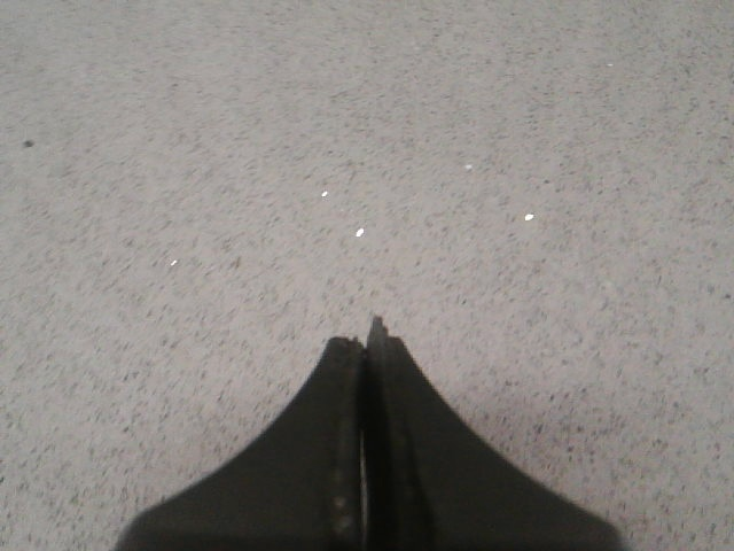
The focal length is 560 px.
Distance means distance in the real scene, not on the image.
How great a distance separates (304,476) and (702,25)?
0.479 m

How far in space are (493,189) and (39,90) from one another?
0.358 m

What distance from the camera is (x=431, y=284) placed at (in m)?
0.321

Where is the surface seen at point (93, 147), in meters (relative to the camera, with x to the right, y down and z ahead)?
(-0.196, -0.073, 0.404)

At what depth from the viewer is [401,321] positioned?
30.9cm

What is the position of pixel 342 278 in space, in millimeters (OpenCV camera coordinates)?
(-15, 17, 328)

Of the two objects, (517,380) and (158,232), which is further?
(158,232)

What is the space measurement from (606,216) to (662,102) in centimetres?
10.9

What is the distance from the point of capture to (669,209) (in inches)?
13.23

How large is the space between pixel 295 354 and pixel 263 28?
11.44 inches

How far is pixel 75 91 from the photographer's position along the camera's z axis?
0.439 m

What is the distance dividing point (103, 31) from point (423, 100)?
0.931ft

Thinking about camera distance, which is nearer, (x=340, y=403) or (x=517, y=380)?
(x=340, y=403)

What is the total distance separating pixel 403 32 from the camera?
1.467 feet

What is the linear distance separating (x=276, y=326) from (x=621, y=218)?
21.1 cm

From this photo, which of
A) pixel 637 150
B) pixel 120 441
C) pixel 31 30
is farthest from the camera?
pixel 31 30

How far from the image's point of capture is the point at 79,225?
366 mm

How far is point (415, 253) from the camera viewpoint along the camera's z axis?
33.3 cm

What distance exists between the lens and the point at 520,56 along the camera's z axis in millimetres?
421

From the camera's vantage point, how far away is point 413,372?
102mm

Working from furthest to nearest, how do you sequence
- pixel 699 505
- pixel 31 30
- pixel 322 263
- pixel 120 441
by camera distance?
pixel 31 30 > pixel 322 263 > pixel 120 441 > pixel 699 505

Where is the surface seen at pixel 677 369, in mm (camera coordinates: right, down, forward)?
(155, 59, 284)

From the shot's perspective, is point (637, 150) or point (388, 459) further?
point (637, 150)
